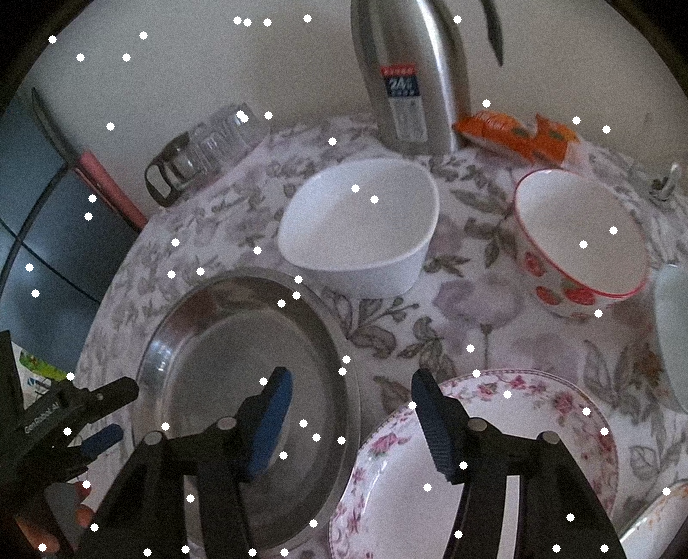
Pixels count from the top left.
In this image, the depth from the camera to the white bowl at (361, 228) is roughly 9.3 in.
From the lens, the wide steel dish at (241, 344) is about 8.6 in away.
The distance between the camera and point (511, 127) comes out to 8.2 in.
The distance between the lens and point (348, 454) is 4.9 in.
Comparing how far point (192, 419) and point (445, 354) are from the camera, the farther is point (192, 419).
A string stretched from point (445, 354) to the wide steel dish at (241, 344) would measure 6.6 in.
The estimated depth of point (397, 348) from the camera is 7.1 in.
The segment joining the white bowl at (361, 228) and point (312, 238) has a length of 2.0 in.
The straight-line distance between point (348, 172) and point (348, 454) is 8.0 in.
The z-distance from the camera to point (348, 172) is 7.9 in.
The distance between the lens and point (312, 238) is 8.3 in.
